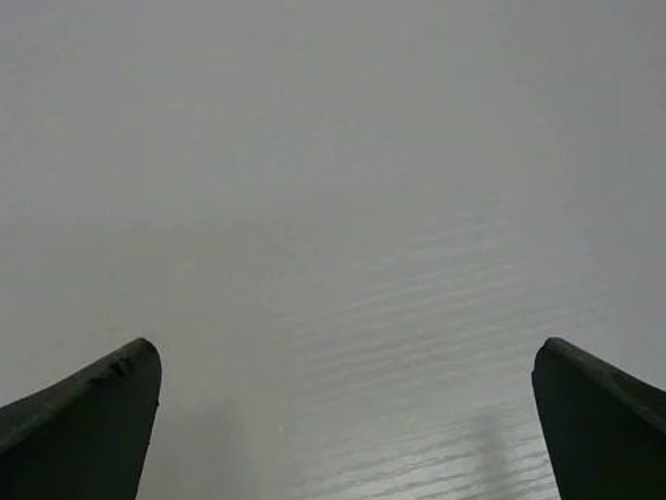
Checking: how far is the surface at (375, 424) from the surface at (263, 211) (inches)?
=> 3.5 inches
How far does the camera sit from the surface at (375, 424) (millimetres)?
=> 194 millimetres
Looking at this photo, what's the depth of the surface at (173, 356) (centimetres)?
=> 21.0 centimetres
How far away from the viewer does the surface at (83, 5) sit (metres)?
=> 0.288 metres
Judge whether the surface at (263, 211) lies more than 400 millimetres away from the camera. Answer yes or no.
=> no
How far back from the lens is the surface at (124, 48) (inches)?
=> 10.8 inches
